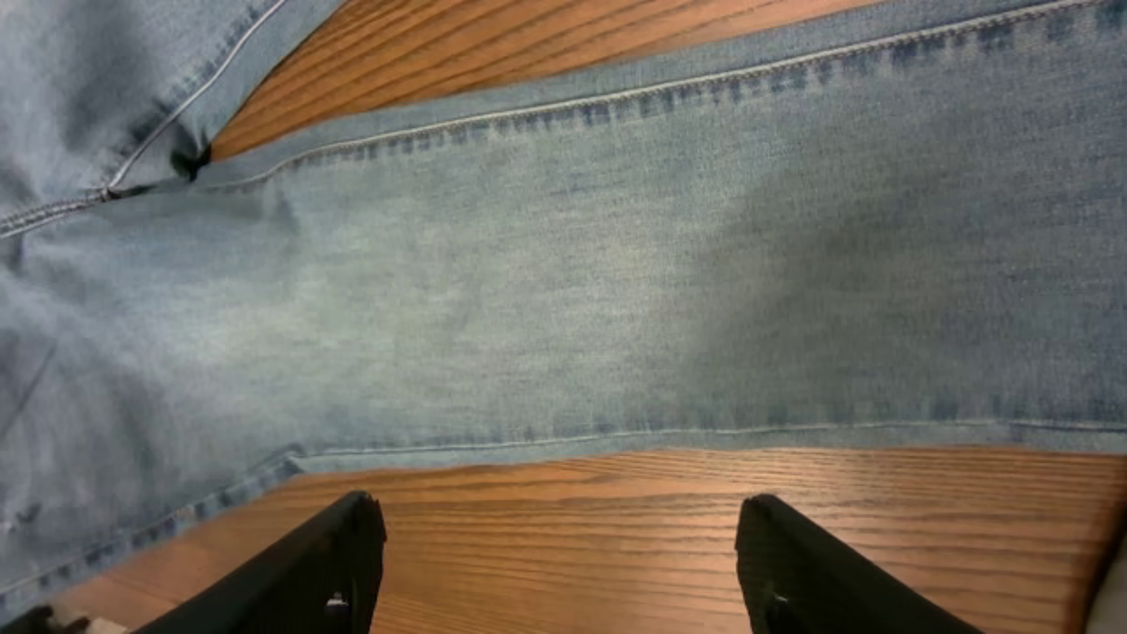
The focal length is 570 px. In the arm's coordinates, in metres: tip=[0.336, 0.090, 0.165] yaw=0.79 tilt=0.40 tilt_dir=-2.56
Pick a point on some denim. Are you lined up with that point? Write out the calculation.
Denim: at (761, 240)
Where the gripper would land: (717, 269)
Gap right in the picture ≈ 0.017 m
Gap up in the picture ≈ 0.014 m
Picture right, in the arm's axes = (cos(yaw), sin(yaw)) = (cos(0.79), sin(0.79)) = (0.704, 0.710)
Picture up, in the arm's axes = (-sin(yaw), cos(yaw)) = (-0.710, 0.704)
Move = gap right × picture right + gap up × picture up = 0.017 × (0.704, 0.710) + 0.014 × (-0.710, 0.704) = (0.002, 0.022) m
Goal = tip + move = (0.336, 0.090) + (0.002, 0.022) = (0.338, 0.112) m
Length of the move = √(0.002² + 0.022²) = 0.022 m
Lined up (within 0.02 m)? 0.022 ≥ 0.02, so no
